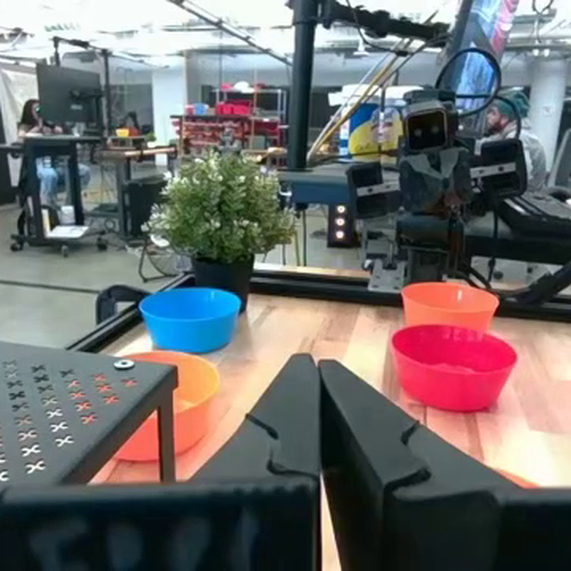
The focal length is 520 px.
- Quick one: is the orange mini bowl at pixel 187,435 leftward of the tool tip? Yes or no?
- Yes
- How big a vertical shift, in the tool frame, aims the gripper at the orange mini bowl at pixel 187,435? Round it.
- 0.20 m down
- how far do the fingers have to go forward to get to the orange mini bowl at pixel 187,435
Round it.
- About 0.26 m
